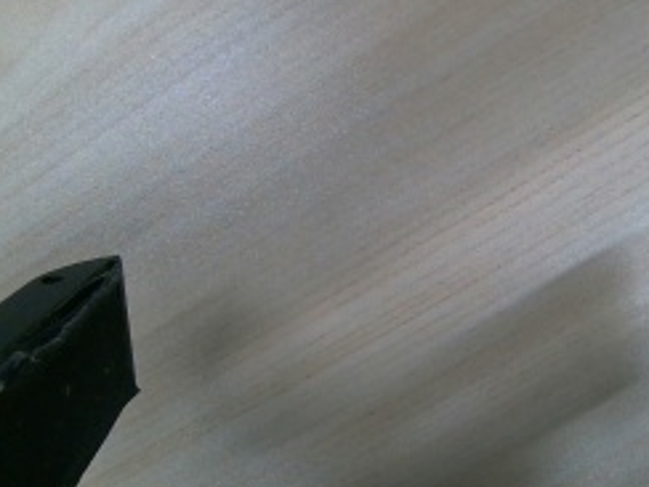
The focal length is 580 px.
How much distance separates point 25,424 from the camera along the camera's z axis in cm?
6.6

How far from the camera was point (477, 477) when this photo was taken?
0.110 metres

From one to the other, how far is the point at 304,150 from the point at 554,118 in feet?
0.158

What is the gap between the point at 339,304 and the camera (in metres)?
0.113

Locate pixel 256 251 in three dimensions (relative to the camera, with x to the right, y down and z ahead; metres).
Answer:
(-0.013, 0.002, 0.114)

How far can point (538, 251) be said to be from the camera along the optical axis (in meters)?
0.108

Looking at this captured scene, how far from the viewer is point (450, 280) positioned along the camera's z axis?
0.362ft

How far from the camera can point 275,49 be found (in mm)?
113

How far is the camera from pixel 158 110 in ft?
0.381

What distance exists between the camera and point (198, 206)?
0.115 meters

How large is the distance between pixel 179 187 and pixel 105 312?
0.038 metres

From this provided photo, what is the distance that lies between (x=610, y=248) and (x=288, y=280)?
0.204 feet

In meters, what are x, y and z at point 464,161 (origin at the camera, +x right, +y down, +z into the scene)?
(0.027, -0.016, 0.109)

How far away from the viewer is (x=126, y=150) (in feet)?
0.384

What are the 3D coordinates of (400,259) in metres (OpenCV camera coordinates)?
(0.015, 0.003, 0.111)

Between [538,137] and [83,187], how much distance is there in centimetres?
9.0

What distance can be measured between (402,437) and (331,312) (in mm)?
28

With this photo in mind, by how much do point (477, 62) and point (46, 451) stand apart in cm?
9.4
